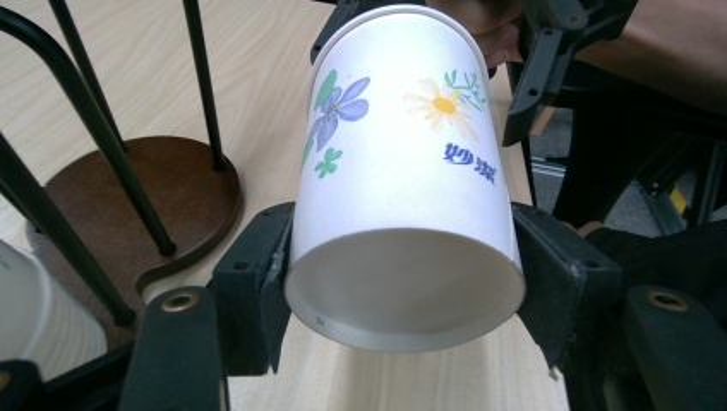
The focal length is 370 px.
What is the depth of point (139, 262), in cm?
18.1
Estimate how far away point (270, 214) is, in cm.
8.8
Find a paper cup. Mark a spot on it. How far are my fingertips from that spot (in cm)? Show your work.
Where the fingertips would meet: at (395, 230), depth ≈ 11.4 cm
Paper cup: at (405, 283), depth ≈ 7.3 cm
Ahead = object depth - fingertip depth = 7.3 - 11.4 = -4.1 cm
Right of the fingertips ≈ -0.1 cm
Down from the fingertips ≈ 0.8 cm
Straight-line distance = sqrt(ahead^2 + right^2 + down^2) = sqrt((-4.1)^2 + (-0.1)^2 + 0.8^2) = 4.2 cm
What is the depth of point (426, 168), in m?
0.067
